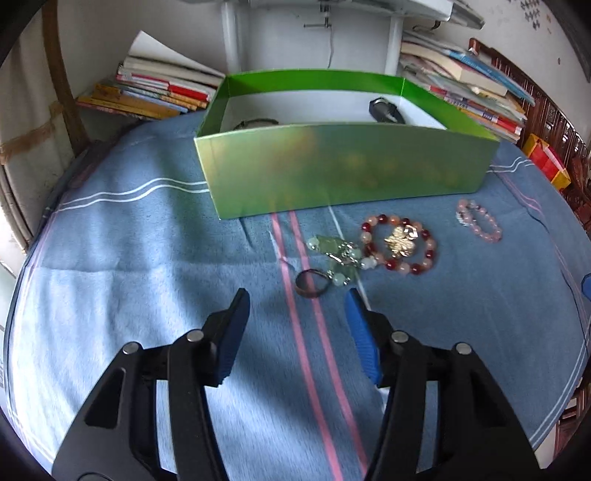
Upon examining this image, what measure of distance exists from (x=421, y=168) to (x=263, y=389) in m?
0.191

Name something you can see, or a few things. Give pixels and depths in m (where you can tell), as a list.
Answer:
- dark bangle (261, 121)
- dark ring (311, 284)
- green box (344, 167): 0.151 m
- pink bead bracelet (479, 225)
- black watch (384, 110): 0.285 m

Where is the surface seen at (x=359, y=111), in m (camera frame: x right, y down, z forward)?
(0.094, -0.182, 0.291)

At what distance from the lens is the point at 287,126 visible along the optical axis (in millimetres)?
121

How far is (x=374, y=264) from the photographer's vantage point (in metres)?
0.144

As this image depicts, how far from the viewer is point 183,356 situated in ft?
0.205

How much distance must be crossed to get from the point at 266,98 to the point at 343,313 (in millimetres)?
282

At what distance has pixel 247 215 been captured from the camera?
172 mm

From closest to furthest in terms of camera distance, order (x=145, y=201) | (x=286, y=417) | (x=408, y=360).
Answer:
(x=408, y=360) → (x=286, y=417) → (x=145, y=201)

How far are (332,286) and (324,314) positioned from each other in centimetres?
1.9

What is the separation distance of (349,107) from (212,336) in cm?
32.8

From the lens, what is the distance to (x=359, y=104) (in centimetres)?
28.9

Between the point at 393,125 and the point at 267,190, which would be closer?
the point at 393,125

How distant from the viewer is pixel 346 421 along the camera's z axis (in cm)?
8.6

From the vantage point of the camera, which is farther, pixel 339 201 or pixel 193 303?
pixel 339 201

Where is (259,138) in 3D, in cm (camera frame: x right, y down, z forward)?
(-2.1, -5.6, 12.4)

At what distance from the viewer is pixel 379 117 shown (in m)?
0.282

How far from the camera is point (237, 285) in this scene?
13.8cm
